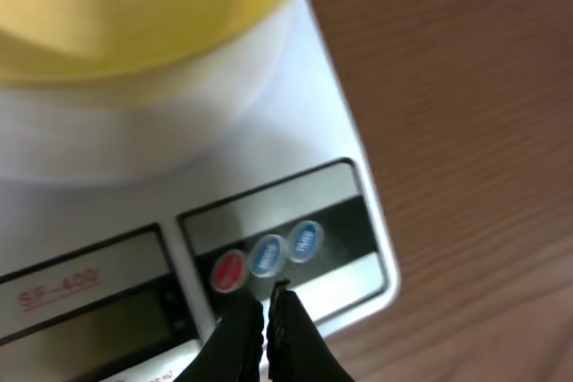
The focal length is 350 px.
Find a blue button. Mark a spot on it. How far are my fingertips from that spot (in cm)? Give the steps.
Where the fingertips would meet: at (266, 313), depth ≈ 9.5 cm
Blue button: at (266, 255), depth ≈ 12.2 cm
Ahead = object depth − fingertip depth = 12.2 − 9.5 = 2.7 cm
Right of the fingertips ≈ 0.0 cm
Down from the fingertips ≈ -1.1 cm
Distance = √(ahead² + right² + down²) = √(2.7² + 0.0² + (-1.1)²) = 2.9 cm
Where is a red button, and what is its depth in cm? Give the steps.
Location: (229, 272)
Edge pixels: (226, 251), (231, 291)
Size in pixels = √((231 − 226)² + (291 − 251)²) = 40 px
Real size ≈ 1.4 cm
Depth = focal length × real size ÷ size in pixels = 350 × 1.4 ÷ 40 = 12.2 cm
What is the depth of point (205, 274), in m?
0.116
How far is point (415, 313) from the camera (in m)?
0.154
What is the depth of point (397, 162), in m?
0.159
